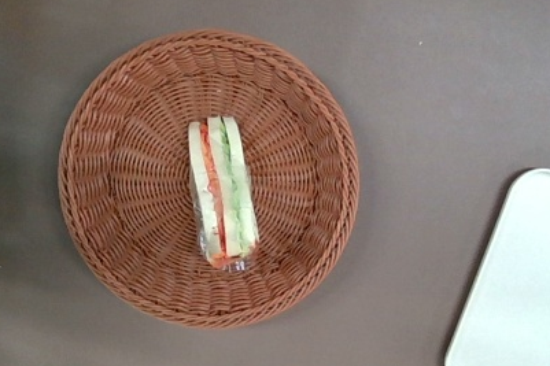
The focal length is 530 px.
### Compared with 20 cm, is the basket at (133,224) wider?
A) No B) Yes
B

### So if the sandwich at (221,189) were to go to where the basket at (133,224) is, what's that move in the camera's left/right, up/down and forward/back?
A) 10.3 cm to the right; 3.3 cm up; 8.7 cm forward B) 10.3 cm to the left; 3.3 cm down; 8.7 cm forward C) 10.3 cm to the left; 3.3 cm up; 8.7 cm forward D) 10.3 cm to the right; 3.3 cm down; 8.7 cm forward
B

